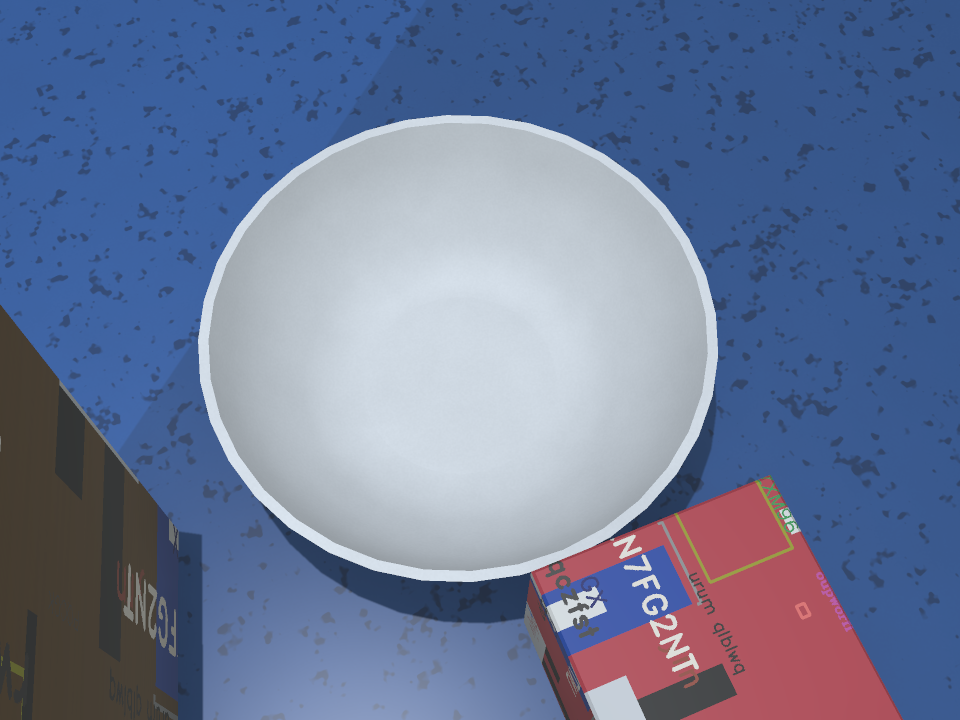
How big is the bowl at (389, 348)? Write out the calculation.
Physical size ≈ 15.0 cm
Endpoints: (198, 348), (717, 348)
Apparent size = 717 - 198 = 519 px
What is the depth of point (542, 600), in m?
0.301
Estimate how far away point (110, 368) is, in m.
0.389
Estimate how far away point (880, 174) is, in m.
0.421
